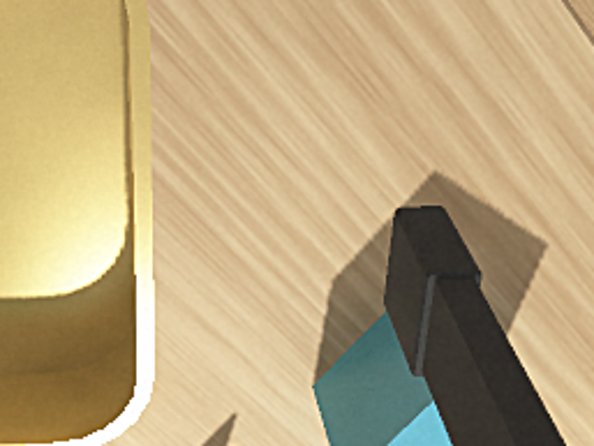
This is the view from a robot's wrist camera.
The cube @ (x=394, y=437) sits 33.8 cm from the camera.
Of point (x=479, y=197) and point (x=186, y=21), the one in front from the camera's view is point (x=186, y=21).
Point (x=500, y=86) is at a depth of 33.3 cm.
The distance from the camera to point (x=368, y=317) minus the distance to point (x=262, y=61) comes out to 6.3 cm.
The segment joining the cube @ (x=394, y=437) and point (x=368, y=317) has a length of 5.2 cm.
Point (x=500, y=132) lies at roughly 34.3 cm from the camera.
As the crow flies, point (x=186, y=21) to point (x=500, y=132) is 11.4 cm.
